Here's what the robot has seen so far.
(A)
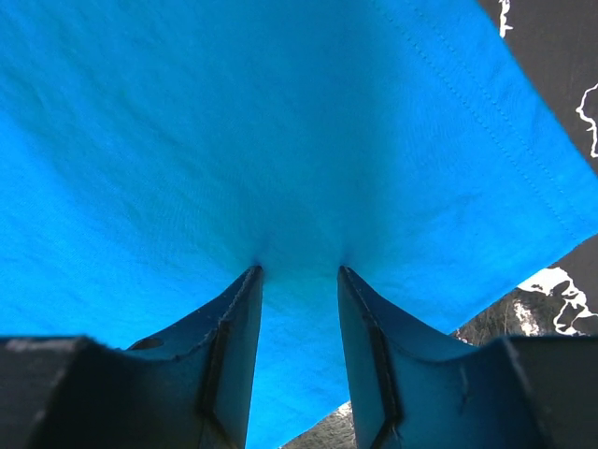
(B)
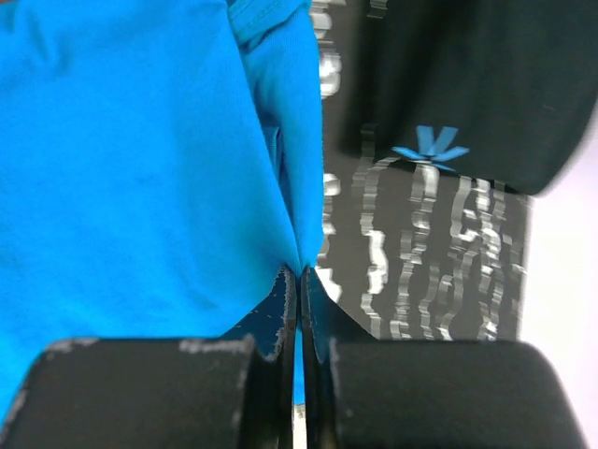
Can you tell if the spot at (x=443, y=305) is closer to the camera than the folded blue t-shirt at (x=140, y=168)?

Nope

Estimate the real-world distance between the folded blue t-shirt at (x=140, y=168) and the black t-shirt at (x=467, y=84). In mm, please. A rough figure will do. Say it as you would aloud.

One hundred ninety-eight millimetres

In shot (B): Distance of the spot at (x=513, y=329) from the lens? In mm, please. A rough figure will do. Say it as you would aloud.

Four hundred nine millimetres

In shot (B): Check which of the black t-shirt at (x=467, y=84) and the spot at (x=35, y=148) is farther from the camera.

The black t-shirt at (x=467, y=84)

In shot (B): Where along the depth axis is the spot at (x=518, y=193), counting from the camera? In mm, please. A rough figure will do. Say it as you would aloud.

Three hundred sixty-seven millimetres

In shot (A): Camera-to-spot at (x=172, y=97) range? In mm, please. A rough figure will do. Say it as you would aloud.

One hundred fifteen millimetres

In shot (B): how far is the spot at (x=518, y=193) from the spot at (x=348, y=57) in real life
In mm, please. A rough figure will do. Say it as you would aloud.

Two hundred thirty-six millimetres

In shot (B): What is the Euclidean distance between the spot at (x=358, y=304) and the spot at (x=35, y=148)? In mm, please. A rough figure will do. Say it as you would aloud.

Two hundred thirty millimetres

